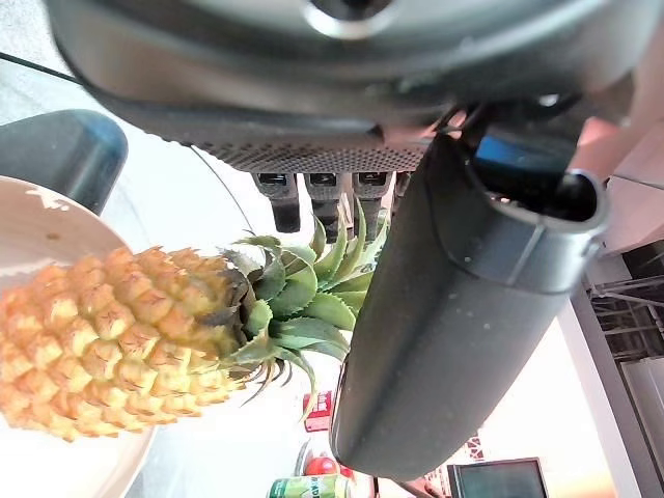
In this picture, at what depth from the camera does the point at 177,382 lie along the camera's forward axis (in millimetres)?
138

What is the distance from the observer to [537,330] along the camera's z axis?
57 mm

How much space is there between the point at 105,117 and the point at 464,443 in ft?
1.138

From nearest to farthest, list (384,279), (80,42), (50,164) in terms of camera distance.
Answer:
(80,42)
(384,279)
(50,164)

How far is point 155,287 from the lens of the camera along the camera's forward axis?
5.59 inches

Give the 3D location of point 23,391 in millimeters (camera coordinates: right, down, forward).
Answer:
(-138, 55, 133)

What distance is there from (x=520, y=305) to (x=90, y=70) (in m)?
0.073

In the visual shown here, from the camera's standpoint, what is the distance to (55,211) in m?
0.178

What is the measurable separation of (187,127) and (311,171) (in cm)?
4.8

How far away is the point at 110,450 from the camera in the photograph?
195 mm

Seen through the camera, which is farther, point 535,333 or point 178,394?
point 178,394

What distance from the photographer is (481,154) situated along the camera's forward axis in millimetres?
53

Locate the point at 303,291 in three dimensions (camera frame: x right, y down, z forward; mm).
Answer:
(-21, 14, 155)

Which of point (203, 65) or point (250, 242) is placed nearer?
point (203, 65)

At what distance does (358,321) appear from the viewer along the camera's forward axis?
3.26 inches

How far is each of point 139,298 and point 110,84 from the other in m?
0.118

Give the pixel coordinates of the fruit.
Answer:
(114,341)

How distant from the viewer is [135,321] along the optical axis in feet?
0.451
